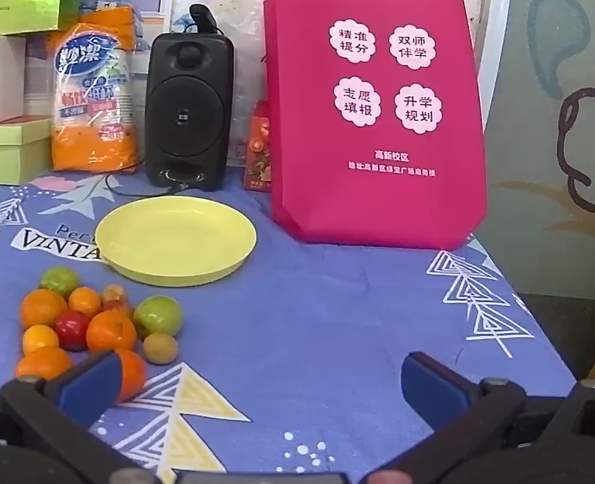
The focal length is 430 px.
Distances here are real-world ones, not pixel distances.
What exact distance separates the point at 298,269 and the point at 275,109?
0.213 m

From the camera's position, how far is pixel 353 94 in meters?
0.566

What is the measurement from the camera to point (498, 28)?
650 mm

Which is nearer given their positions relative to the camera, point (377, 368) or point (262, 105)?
point (377, 368)

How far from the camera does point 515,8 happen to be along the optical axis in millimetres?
648

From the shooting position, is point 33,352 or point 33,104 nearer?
point 33,352

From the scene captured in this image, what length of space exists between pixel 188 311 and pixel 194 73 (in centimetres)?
35.3

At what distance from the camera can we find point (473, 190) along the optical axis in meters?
0.582

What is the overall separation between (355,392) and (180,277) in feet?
0.657

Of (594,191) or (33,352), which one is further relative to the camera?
(594,191)

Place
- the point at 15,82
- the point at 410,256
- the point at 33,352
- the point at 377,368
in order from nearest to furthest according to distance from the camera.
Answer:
the point at 33,352
the point at 377,368
the point at 410,256
the point at 15,82

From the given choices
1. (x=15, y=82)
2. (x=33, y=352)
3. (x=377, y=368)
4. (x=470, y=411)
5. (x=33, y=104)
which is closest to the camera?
(x=470, y=411)

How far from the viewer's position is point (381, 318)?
42.6 centimetres

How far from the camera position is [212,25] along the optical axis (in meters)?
0.621

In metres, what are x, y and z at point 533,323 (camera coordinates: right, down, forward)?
(0.273, 0.091, 0.448)

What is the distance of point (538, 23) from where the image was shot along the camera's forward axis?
662mm

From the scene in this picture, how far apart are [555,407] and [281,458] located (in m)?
0.211

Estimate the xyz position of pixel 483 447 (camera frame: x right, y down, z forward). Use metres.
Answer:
(0.034, 0.036, 0.067)

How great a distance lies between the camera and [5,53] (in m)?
0.547

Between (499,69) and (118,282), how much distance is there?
71.8 centimetres

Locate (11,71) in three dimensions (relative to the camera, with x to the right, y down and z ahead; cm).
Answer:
(-47.4, -29.2, 58.4)

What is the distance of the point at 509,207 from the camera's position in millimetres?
830

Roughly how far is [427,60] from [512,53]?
248 millimetres
